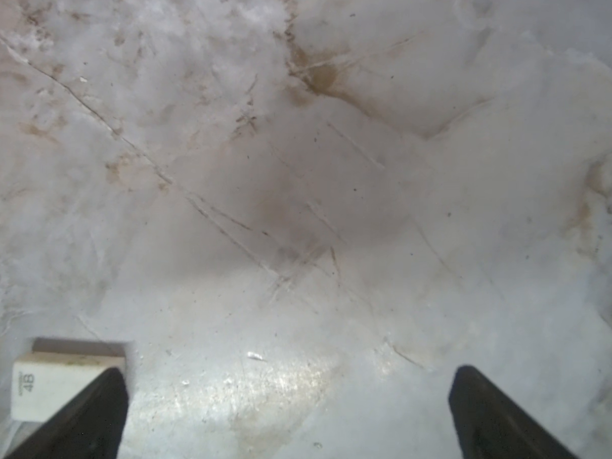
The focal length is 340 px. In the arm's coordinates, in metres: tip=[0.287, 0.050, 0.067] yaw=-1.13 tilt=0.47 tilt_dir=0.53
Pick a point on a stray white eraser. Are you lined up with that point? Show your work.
Stray white eraser: at (50, 377)
Going straight down, the gripper lands at: (298, 317)
Offset right in the image ≈ -0.103 m
Offset up in the image ≈ -0.022 m
Image right, in the arm's axes = (cos(yaw), sin(yaw)) = (cos(-1.13), sin(-1.13)) = (0.427, -0.904)
Image up, in the arm's axes = (-sin(yaw), cos(yaw)) = (0.904, 0.427)
Move = offset right × image right + offset up × image up = -0.103 × (0.427, -0.904) + (-0.022) × (0.904, 0.427) = (-0.064, 0.084) m
Target = tip + move = (0.287, 0.050) + (-0.064, 0.084) = (0.223, 0.134) m
Length of the move = √((-0.064)² + 0.084²) = 0.106 m
Lined up (within 0.02 m)? 0.106 ≥ 0.02, so no
